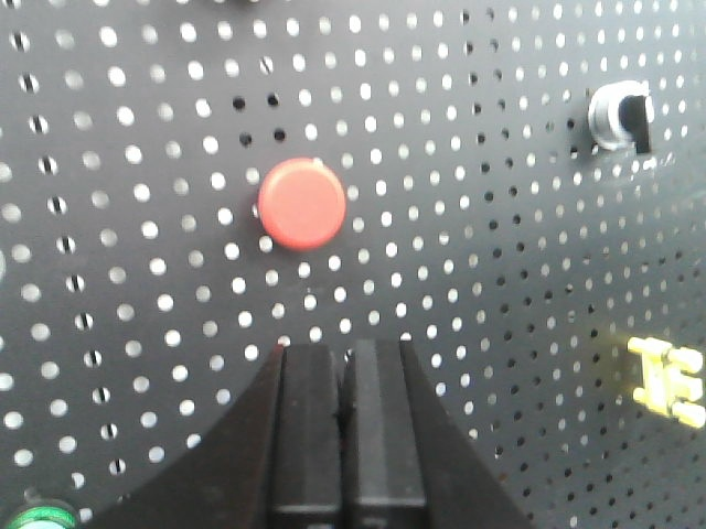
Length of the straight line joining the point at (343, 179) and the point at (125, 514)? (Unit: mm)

217

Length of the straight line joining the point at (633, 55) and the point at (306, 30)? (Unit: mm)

216

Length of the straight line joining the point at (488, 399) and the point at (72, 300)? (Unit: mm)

226

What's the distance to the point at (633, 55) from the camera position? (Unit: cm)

34.0

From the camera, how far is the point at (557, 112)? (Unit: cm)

31.7

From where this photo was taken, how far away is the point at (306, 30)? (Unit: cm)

25.5

